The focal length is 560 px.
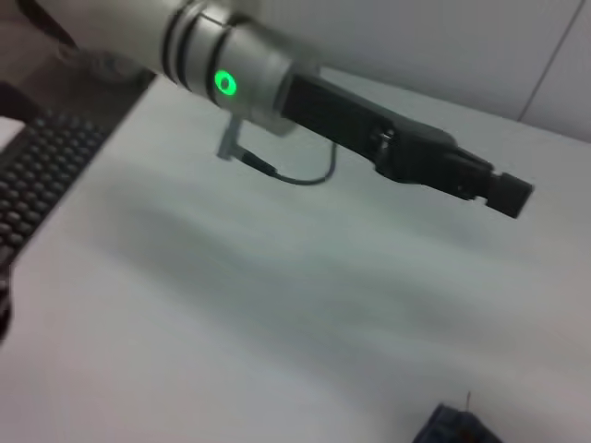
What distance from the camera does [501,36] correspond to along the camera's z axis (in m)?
0.587

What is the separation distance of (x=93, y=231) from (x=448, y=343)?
266 mm

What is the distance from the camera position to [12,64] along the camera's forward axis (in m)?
1.472

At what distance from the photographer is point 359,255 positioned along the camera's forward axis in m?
0.440

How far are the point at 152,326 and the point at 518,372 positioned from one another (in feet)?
0.815

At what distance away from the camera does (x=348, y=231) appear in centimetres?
45.8

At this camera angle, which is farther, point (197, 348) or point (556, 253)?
point (556, 253)

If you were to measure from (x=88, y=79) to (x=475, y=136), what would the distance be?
1.182 m

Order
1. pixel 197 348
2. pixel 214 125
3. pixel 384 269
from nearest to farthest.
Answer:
pixel 197 348 → pixel 384 269 → pixel 214 125

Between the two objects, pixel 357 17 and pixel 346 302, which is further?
pixel 357 17

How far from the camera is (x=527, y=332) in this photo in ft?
1.360

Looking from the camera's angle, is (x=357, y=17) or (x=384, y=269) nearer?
(x=384, y=269)

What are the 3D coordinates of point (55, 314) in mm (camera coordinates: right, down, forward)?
(-154, 58, 355)

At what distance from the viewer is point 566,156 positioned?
60.1 cm

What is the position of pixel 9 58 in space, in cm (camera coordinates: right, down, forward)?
(-76.9, -43.3, 148.6)

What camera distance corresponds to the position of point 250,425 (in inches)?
12.86

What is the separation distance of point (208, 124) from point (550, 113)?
1.262 feet

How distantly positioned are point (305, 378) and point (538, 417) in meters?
0.154

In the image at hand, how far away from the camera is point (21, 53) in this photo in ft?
4.955

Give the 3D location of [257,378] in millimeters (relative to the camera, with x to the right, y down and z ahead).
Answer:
(-28, 97, 348)

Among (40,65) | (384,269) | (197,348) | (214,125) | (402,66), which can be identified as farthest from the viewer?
(40,65)

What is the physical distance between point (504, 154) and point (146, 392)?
1.404 ft

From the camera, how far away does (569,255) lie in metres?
0.486
